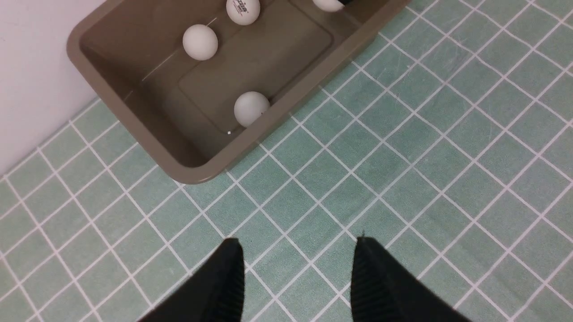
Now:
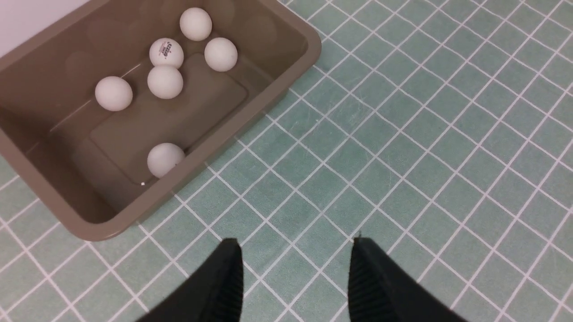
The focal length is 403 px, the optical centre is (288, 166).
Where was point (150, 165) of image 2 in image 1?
[237, 114]
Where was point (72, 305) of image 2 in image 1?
[168, 244]
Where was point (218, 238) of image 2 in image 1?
[302, 188]
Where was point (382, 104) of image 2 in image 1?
[484, 48]
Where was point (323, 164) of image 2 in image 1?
[414, 114]
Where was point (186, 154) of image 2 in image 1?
[271, 103]
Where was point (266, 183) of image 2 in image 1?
[351, 133]
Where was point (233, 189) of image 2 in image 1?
[317, 140]
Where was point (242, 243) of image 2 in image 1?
[326, 194]
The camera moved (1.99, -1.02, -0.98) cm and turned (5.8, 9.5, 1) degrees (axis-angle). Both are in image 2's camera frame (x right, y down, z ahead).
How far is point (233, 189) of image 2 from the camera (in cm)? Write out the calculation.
Match in image 1: (317, 140)
Lens distortion: small
Without the rotation = (317, 140) rotated by (-5.8, -9.5, -1) degrees = (250, 181)
Shift in x = 250 - 233 = 17 px
Pixels from centre = 250 - 288 = -38 px
Depth = (focal length * move right - pixels from centre * move ahead) / shift = (403 * 1.99 - (-38) * (-0.98)) / 17 = (801.97 - 37.24) / 17 = 764.73 / 17 = 45.0 cm
